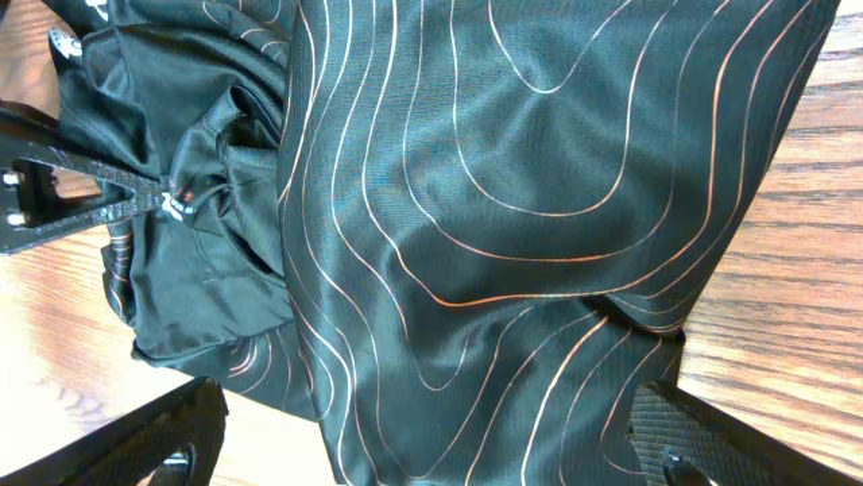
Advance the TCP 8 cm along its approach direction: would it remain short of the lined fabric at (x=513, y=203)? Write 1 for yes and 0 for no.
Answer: 0
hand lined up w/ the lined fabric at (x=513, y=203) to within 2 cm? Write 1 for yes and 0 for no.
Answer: 0
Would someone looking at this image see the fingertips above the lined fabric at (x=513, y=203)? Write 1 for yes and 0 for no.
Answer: 0
